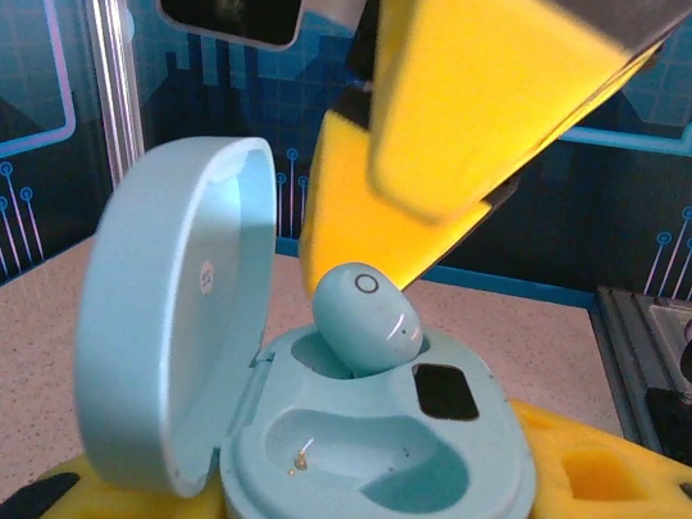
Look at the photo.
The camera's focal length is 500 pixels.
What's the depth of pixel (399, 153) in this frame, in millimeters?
About 77 millimeters.
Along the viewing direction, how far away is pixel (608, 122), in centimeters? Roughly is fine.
About 59 centimeters.
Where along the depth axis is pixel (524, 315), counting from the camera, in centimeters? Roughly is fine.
About 61 centimeters.
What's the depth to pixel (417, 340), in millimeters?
About 86 millimeters.
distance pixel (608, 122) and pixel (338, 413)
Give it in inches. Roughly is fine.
About 25 inches.
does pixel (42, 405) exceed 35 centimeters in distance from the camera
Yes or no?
Yes.
